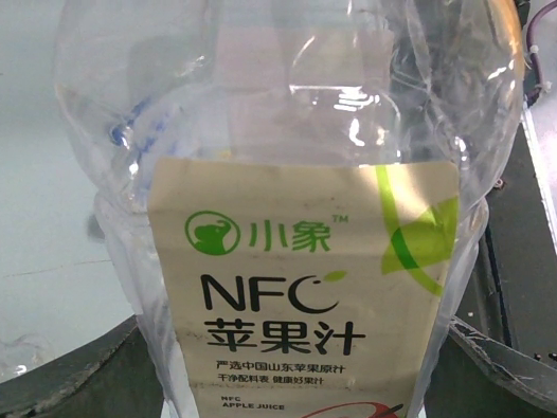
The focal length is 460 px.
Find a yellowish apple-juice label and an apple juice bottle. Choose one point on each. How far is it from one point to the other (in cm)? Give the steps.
Yellowish apple-juice label: pixel (303, 249), depth ≈ 7.8 cm
Apple juice bottle: pixel (290, 127), depth ≈ 6.9 cm
Offset across the image ≈ 1.9 cm
Depth offset = 7.8 − 6.9 = 0.9 cm
Distance = √(offset across the image² + depth offset²) = √(1.9² + 0.9²) = 2.1 cm
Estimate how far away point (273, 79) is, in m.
0.069
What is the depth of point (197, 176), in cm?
7.1
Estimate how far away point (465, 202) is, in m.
0.076
